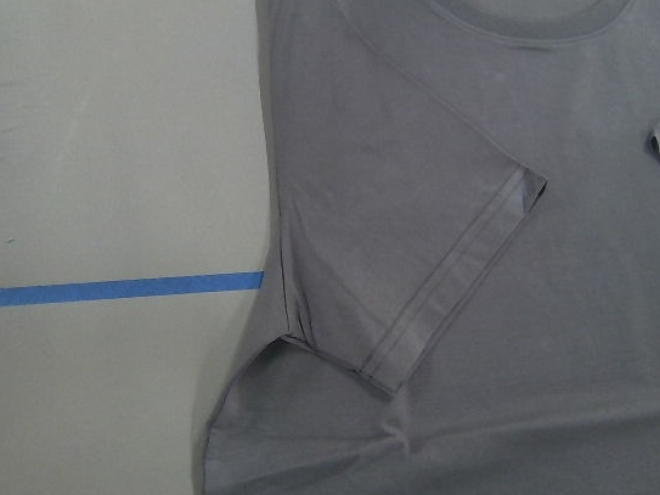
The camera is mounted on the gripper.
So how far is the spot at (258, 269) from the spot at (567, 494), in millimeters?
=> 214 mm
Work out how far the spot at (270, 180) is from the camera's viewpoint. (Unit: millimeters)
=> 346 mm
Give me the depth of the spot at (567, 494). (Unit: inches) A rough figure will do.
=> 12 in
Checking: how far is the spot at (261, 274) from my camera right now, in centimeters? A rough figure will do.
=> 33 cm
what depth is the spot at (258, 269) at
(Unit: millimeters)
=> 331 mm
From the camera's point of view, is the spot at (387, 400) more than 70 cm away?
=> no
